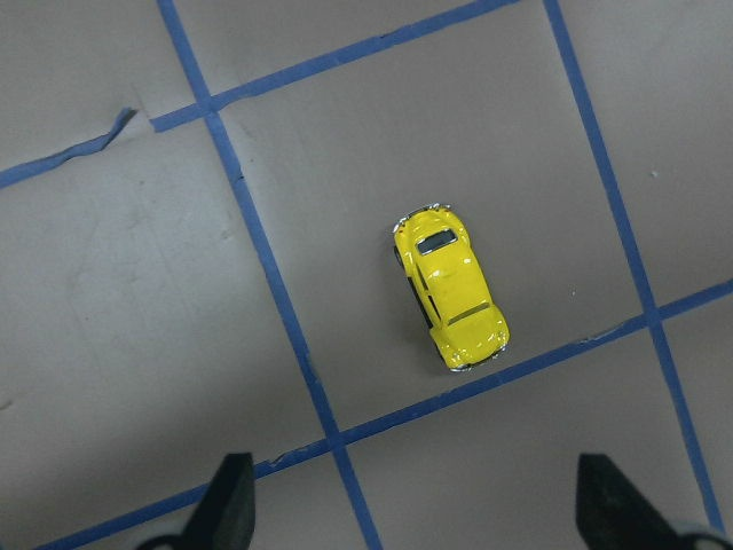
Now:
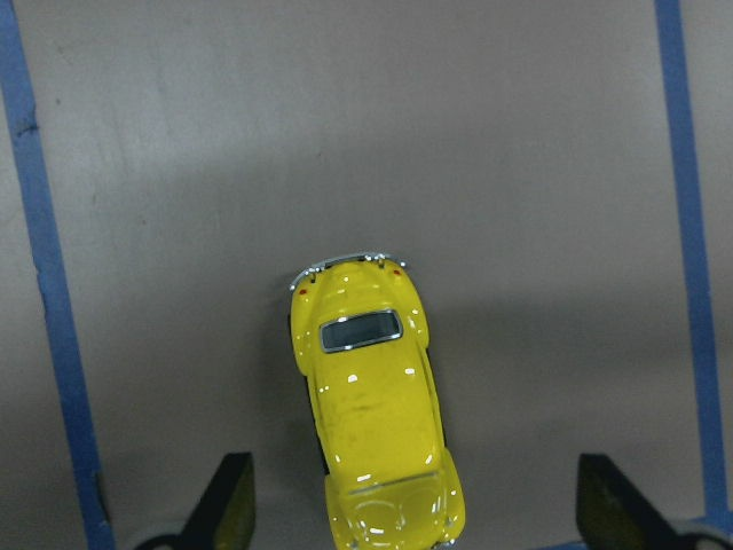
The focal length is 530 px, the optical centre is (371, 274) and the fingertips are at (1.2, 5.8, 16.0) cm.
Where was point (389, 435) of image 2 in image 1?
[460, 291]
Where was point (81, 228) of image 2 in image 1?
[275, 226]
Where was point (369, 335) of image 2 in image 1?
[441, 242]
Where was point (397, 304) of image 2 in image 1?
[451, 225]
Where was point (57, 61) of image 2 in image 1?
[247, 139]
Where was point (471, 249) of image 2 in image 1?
[482, 191]
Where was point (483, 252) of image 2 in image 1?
[489, 191]
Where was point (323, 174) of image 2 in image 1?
[396, 169]
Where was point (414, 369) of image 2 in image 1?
[467, 258]
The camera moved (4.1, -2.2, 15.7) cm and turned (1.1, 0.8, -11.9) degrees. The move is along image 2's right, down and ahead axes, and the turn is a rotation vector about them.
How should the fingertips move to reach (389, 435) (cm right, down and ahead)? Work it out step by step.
In image 1: (460, 291)
Lens distortion: small
Corrected for the turn = (460, 291) rotated by (-1.1, -0.8, 11.9) degrees = (446, 318)
Disparity in y = 318 − 435 = -117 px
Pixels from centre = 318 − 274 = 44 px
Depth = (focal length × move down − pixels from centre × move ahead) / disparity = (530 × (-2.2) − 44 × 15.7) / (-117) = (-1166 − 690.8) / (-117) = -1856.8 / (-117) = 15.9 cm
Right of the camera = (x − centre x) × depth / focal length = (389 − 371) × 15.9 / 530 = 0.5 cm
Down from the camera = (y − centre y) × depth / focal length = (435 − 274) × 15.9 / 530 = 4.8 cm
Offset = (right, down, depth) − fingertips = (0.5, 4.8, 15.9) − (1.2, 5.8, 16.0) = (-0.7, -1.0, -0.1) cm
Between the fingers? maybe
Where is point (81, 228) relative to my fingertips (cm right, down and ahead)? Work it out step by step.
In image 1: (275, 226)
Lens distortion: small
Corrected for the turn = (275, 226) rotated by (-1.1, -0.8, 11.9) degrees = (279, 217)
Disparity in x = 279 − 81 = 198 px
Pixels from centre = 279 − 371 = -92 px
Depth = (focal length × move right − pixels from centre × move ahead) / disparity = (530 × 4.1 − (-92) × 15.7) / 198 = (2173 − (-1444.4)) / 198 = 3617.4 / 198 = 18.3 cm
Right of the camera = (x − centre x) × depth / focal length = (81 − 371) × 18.3 / 530 = -10.0 cm
Down from the camera = (y − centre y) × depth / focal length = (228 − 274) × 18.3 / 530 = -1.6 cm
Offset = (right, down, depth) − fingertips = (-10.0, -1.6, 18.3) − (1.2, 5.8, 16.0) = (-11.2, -7.4, 2.3) cm
Between the fingers? no
